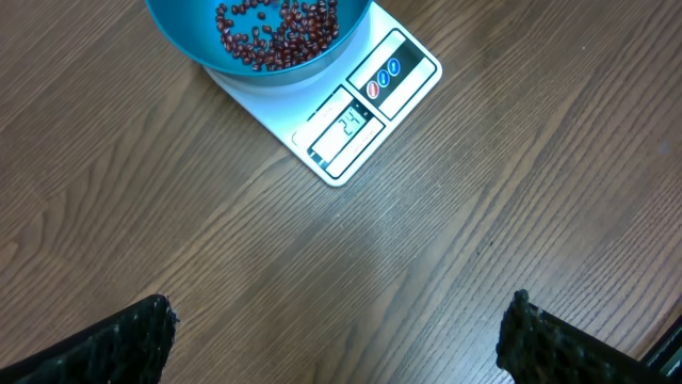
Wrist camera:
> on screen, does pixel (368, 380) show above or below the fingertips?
Below.
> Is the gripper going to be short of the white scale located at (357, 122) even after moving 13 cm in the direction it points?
Yes.
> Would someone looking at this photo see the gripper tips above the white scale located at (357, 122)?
No.
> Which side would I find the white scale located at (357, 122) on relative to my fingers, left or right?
Right.
